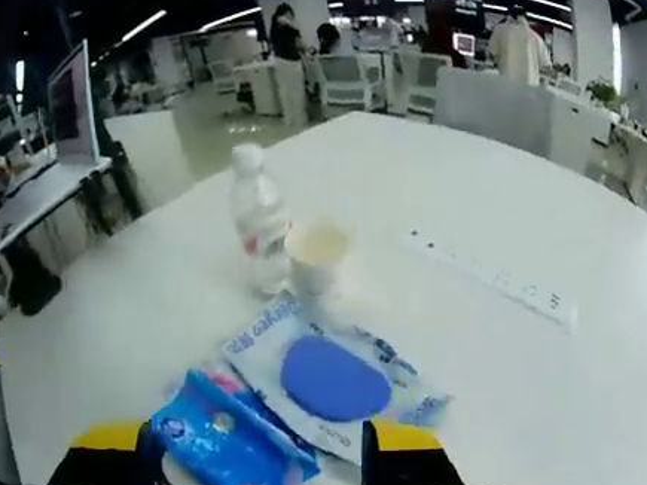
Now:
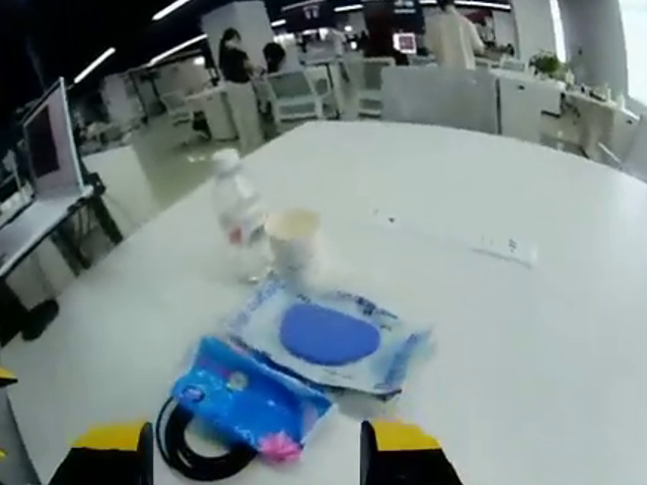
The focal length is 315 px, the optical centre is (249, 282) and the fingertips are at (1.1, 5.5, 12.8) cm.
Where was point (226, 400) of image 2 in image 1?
[209, 441]
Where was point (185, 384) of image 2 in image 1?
[165, 416]
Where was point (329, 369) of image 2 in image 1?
[326, 426]
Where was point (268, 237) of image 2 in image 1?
[287, 254]
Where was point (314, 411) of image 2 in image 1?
[300, 472]
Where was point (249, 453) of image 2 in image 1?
out of view
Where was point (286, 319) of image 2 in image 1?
[292, 352]
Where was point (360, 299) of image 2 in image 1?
[379, 342]
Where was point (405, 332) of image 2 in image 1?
[420, 393]
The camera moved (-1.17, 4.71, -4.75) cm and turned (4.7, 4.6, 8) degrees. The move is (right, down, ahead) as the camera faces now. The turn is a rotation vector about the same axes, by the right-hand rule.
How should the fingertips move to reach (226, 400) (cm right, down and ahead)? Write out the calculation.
Same point in image 1: (209, 441)
Lens distortion: too large to triangulate
Depth ≈ 26.1 cm
Right of the camera ≈ -2.0 cm
Down from the camera ≈ 10.4 cm
From the fingertips = (right, down, depth) - fingertips = (-2.0, 10.4, 26.1) - (1.1, 5.5, 12.8) = (-3.1, 4.9, 13.3) cm
Between the fingers? no
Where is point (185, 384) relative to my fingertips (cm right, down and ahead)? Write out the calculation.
Same point in image 1: (165, 416)
Lens distortion: too large to triangulate
Depth ≈ 26.8 cm
Right of the camera ≈ -5.8 cm
Down from the camera ≈ 9.2 cm
From the fingertips = (right, down, depth) - fingertips = (-5.8, 9.2, 26.8) - (1.1, 5.5, 12.8) = (-6.9, 3.7, 14.0) cm
Between the fingers? no
